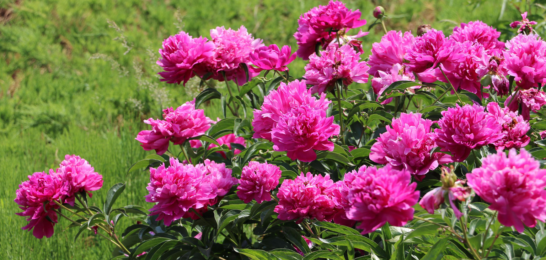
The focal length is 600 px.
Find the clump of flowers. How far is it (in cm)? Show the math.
Location: (186, 188)
Edges: (146, 200), (235, 178)
Apparent span = √((235 − 146)² + (200 − 178)²) = 92 px
Real span ≈ 18.0 cm
Depth = focal length × real span ÷ apparent span = 600 × 18.0 ÷ 92 = 117.4 cm
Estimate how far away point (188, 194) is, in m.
1.149
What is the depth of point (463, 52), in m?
1.184
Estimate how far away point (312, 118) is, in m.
1.045
